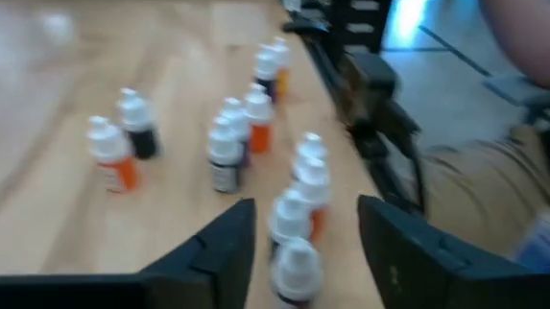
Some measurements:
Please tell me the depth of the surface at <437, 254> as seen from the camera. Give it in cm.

6

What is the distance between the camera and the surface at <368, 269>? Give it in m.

0.17

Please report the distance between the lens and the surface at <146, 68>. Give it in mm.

345

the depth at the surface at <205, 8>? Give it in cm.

53

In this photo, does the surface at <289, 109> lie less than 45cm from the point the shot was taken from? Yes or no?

Yes

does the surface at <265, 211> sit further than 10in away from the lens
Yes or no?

No

